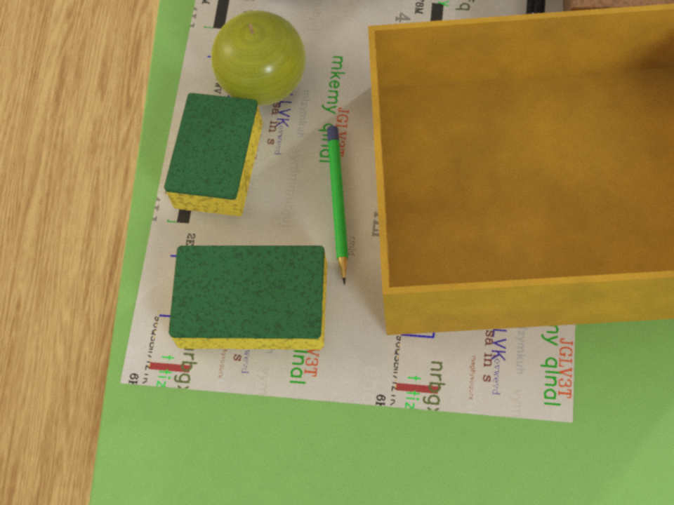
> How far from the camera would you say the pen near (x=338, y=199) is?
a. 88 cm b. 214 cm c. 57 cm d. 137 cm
a
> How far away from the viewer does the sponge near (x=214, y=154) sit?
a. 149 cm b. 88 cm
b
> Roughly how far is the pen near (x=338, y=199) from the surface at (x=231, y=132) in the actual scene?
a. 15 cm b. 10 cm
b
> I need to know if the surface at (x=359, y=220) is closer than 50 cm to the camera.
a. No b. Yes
a
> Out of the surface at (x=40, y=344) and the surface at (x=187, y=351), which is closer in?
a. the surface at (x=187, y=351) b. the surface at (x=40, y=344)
a
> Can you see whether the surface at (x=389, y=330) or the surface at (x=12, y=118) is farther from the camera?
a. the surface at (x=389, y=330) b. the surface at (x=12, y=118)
b
